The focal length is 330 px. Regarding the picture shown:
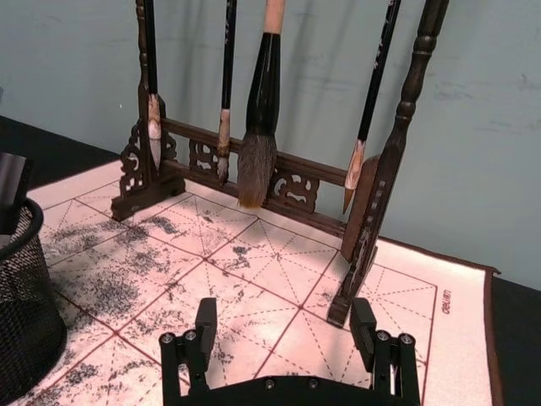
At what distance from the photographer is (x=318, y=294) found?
0.947 ft

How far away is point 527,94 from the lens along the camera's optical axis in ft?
0.932

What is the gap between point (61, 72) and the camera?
0.532 meters

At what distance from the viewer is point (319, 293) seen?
0.291m

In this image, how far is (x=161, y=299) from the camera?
26.6cm

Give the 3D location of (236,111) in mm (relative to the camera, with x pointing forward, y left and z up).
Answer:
(416, 40, 115)

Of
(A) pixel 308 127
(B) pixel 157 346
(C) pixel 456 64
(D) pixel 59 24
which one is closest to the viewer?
(B) pixel 157 346

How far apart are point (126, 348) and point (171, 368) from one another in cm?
12.4

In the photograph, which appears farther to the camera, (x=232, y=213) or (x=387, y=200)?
(x=232, y=213)

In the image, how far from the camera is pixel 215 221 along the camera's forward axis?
377mm

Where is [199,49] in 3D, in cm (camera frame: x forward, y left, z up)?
(40.8, 8.5, 19.0)

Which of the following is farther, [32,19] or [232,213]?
[32,19]

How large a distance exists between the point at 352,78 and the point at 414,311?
232mm

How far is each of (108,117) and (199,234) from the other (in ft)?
0.984

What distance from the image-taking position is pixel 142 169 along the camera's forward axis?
367mm

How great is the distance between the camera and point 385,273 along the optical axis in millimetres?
322

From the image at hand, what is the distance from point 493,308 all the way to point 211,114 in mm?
372

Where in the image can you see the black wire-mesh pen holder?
(18, 326)
